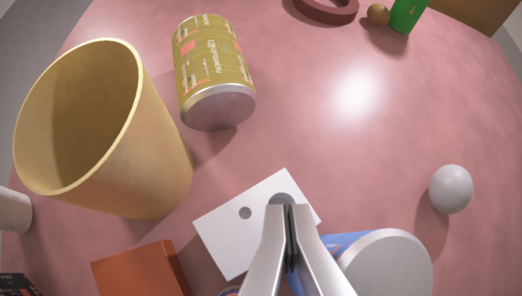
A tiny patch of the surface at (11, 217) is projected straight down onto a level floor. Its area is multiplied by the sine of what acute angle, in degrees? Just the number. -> 0
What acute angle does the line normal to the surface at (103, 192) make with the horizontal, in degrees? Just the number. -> 0
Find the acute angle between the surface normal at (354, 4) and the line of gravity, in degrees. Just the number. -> 0
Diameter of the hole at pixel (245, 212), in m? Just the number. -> 0.009
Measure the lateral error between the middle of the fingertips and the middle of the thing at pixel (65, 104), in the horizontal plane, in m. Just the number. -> 0.135
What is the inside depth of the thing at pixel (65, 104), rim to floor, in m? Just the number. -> 0.125
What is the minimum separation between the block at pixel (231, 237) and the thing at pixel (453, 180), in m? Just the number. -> 0.144
